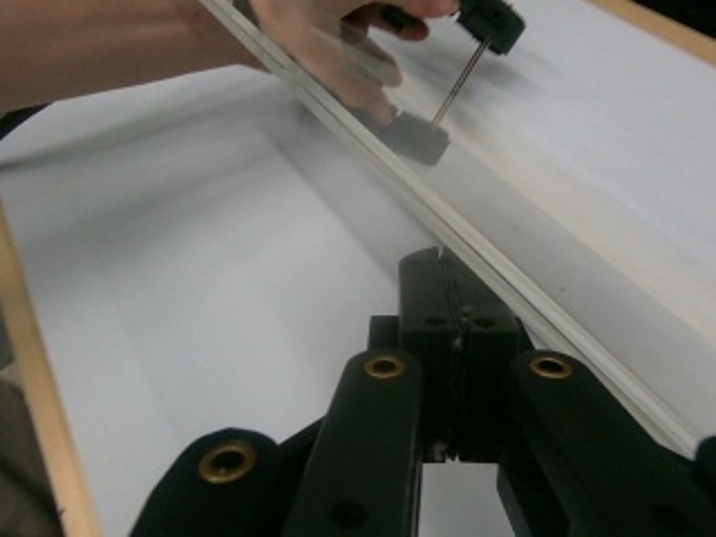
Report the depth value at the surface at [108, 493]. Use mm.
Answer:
It's 203 millimetres away.
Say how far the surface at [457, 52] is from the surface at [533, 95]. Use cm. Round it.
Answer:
They're about 8 centimetres apart.
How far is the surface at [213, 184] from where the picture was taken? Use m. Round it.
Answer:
The depth is 0.31 metres.
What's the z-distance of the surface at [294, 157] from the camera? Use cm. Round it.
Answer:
Roughly 32 centimetres.
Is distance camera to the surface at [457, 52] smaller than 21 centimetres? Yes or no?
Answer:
no
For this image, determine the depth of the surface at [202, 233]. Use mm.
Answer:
Roughly 285 millimetres from the viewpoint.
